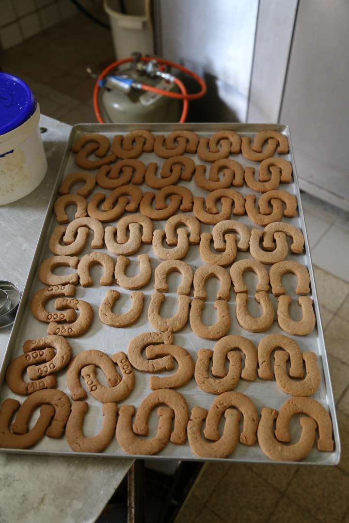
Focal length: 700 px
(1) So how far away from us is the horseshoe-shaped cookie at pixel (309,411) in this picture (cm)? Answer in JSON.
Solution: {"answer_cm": 98.2}
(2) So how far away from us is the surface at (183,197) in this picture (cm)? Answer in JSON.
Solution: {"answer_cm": 120.9}
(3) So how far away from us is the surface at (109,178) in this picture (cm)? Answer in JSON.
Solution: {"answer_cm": 124.5}
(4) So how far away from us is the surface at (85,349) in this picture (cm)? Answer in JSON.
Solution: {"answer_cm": 104.4}
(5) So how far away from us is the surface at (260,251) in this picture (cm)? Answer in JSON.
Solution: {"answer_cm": 113.6}
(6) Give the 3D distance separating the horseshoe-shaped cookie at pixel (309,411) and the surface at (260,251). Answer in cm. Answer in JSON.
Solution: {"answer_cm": 28.0}
